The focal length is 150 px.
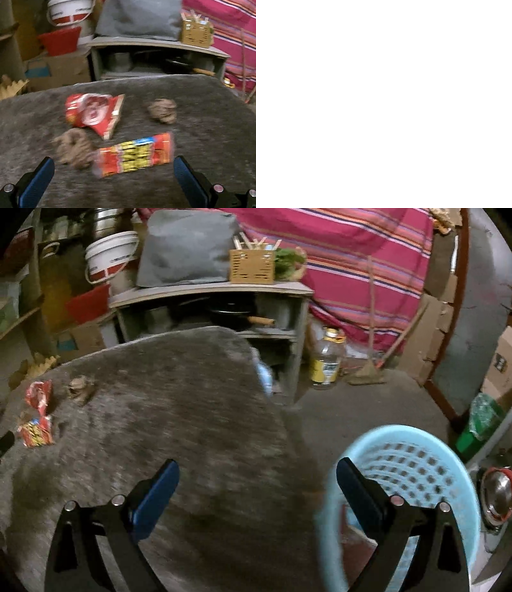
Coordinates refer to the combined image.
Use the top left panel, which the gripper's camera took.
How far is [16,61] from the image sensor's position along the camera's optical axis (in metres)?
0.530

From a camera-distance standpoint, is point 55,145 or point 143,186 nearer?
point 143,186

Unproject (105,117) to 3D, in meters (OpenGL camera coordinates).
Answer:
(-0.036, -0.022, -0.234)

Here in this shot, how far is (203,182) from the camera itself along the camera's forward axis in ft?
0.230

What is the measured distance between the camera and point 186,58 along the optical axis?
0.861 m

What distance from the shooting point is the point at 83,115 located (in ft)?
0.748

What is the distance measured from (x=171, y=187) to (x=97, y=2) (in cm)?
102.2

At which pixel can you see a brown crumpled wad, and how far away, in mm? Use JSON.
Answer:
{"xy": [74, 148], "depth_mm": 163}

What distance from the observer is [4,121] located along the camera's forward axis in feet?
0.778

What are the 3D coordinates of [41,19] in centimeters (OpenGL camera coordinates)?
(-54.4, 58.6, -71.9)

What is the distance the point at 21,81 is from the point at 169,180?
0.753m

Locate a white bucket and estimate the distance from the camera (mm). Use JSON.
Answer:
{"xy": [71, 7], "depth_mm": 665}

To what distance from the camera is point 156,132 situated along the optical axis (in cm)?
23.4

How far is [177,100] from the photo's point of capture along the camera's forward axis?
314mm

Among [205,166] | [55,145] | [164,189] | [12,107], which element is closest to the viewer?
[164,189]

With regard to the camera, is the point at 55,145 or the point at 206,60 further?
the point at 206,60

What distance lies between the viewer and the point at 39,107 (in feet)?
0.914

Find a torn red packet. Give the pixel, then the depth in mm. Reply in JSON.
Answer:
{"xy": [95, 113], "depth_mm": 237}

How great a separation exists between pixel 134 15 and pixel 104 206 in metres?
0.803

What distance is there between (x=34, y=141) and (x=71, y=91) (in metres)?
0.152
